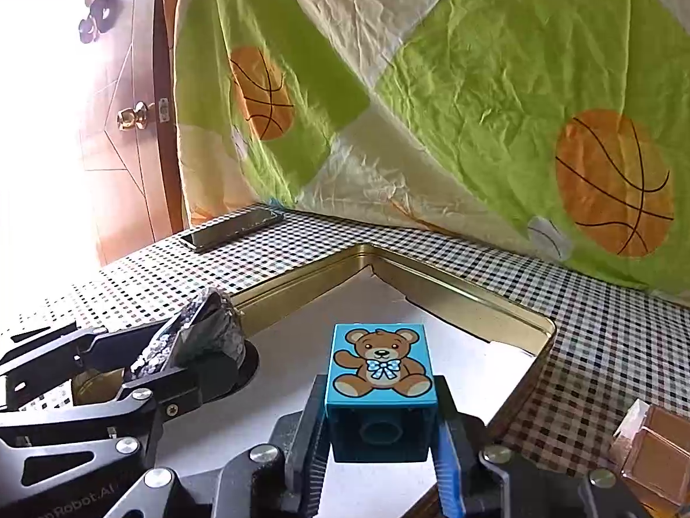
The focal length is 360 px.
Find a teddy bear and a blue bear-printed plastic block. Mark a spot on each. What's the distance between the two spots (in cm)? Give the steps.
Teddy bear: pixel (380, 361), depth ≈ 10.7 cm
Blue bear-printed plastic block: pixel (380, 397), depth ≈ 9.5 cm
Difference in the image plane ≈ 0.8 cm
Depth difference = 10.7 - 9.5 = 1.2 cm
Distance = √(difference in the image plane² + depth difference²) = √(0.8² + 1.2²) = 1.4 cm
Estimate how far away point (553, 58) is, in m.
0.281
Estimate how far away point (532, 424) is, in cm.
21.5
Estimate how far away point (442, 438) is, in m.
0.090
